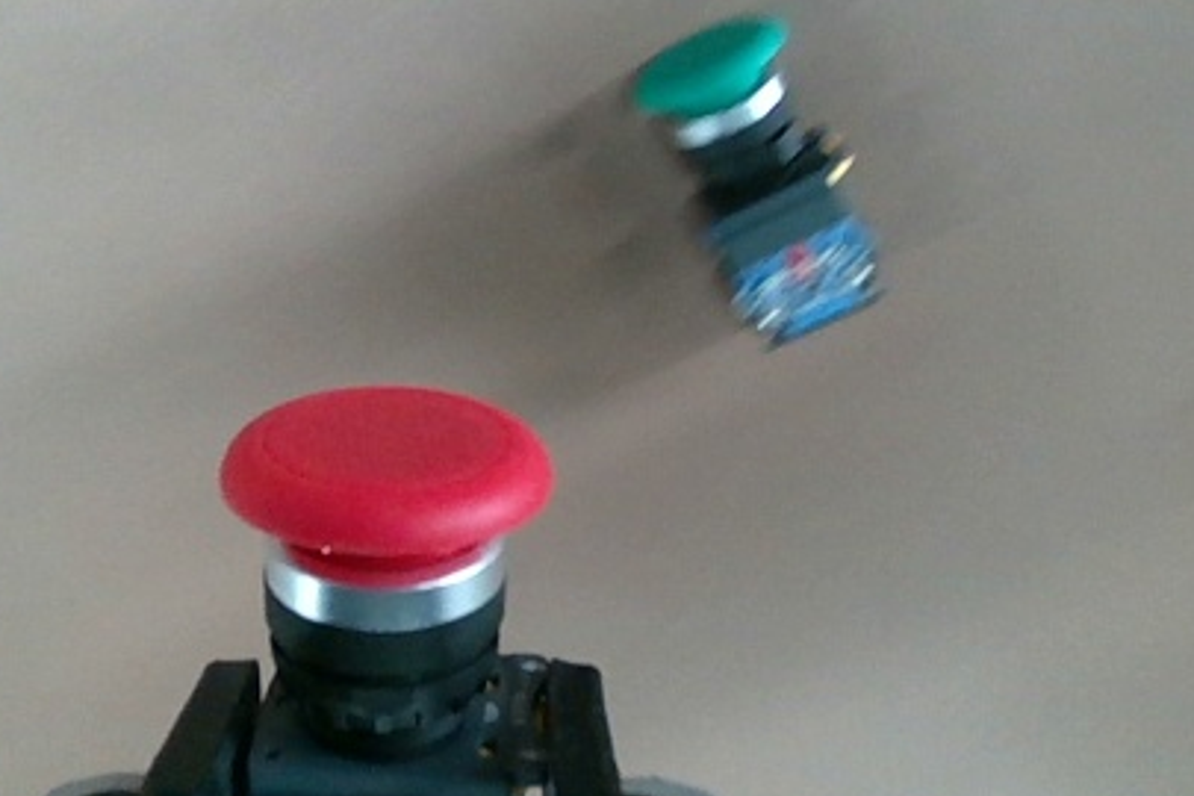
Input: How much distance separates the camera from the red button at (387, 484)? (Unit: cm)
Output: about 13.2 cm
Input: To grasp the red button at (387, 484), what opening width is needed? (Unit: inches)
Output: about 1.6 in
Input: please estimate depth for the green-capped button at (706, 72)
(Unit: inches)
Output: about 10.7 in
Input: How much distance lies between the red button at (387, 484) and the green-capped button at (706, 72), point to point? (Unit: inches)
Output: about 6.8 in
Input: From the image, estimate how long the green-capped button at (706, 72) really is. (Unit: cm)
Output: about 3.9 cm
